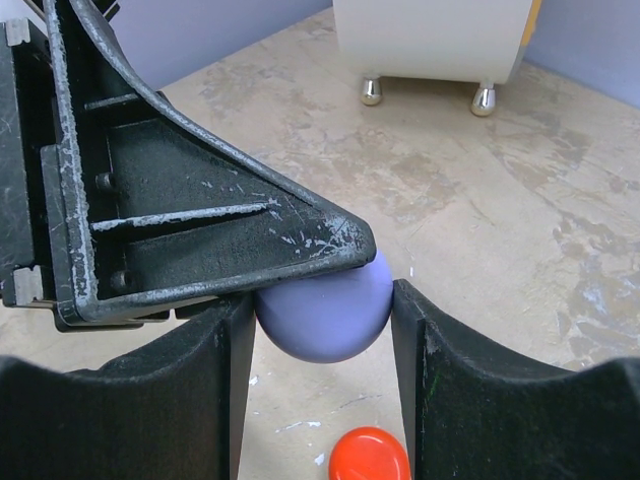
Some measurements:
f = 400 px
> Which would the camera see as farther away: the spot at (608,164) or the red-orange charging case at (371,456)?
the spot at (608,164)
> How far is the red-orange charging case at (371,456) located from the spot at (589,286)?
21.4 cm
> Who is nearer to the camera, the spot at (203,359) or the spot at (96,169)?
the spot at (203,359)
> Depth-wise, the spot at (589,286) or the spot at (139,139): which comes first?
the spot at (139,139)
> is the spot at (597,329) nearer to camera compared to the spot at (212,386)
no
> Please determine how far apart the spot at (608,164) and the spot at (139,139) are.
42.0 cm
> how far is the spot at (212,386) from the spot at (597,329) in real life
30.2 cm
